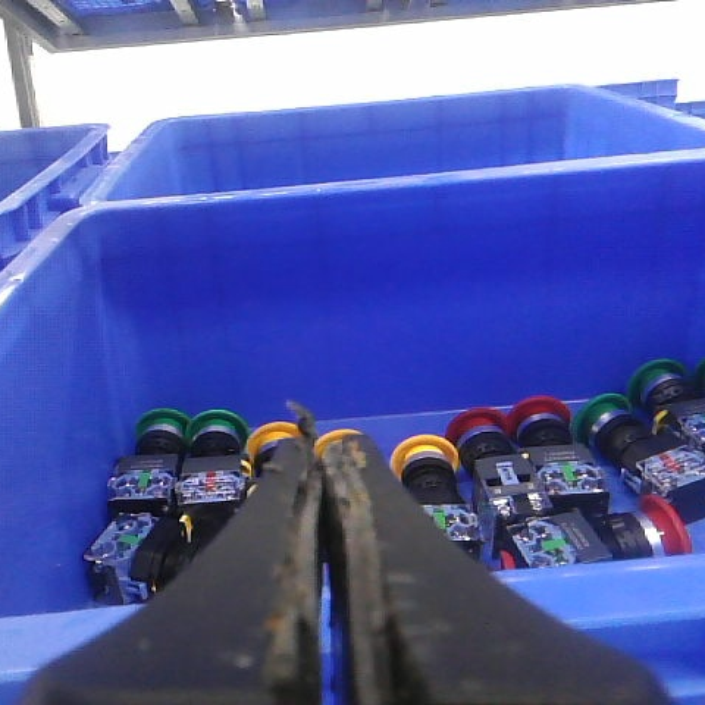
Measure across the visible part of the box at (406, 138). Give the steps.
Real size ≈ 42.4 cm
Opposite edges: (115, 159), (688, 118)
Apparent size = √((688 − 115)² + (159 − 118)²) = 574 px
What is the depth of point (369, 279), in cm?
43.4
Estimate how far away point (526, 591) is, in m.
0.138
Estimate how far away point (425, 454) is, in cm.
39.4
